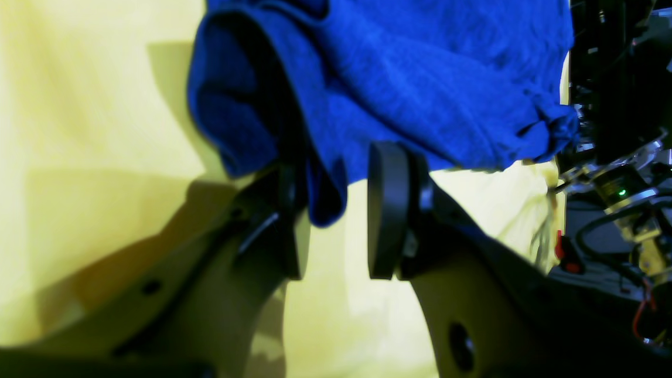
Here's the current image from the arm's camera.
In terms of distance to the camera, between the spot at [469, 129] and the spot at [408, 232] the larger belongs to the spot at [469, 129].
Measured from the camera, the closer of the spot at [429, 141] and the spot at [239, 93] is the spot at [239, 93].
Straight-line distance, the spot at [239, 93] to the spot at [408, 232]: 2.9in.
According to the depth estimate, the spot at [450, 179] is 9.1in from the camera.
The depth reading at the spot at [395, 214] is 3.4in.
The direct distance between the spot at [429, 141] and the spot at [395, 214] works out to 4.4in.
